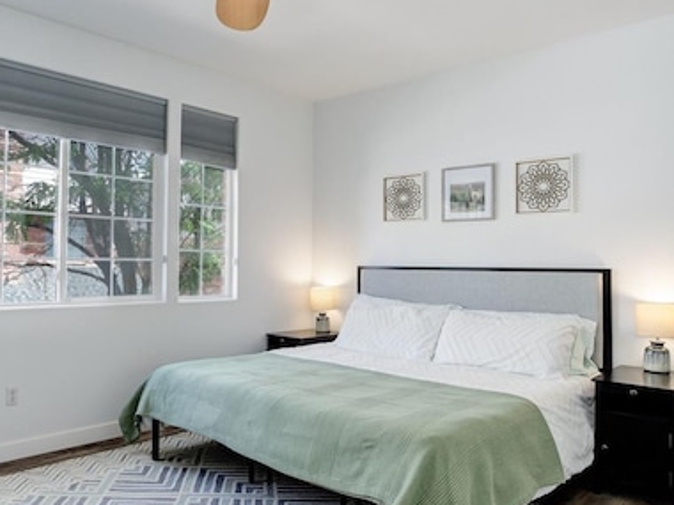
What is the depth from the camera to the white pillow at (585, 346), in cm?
346.7
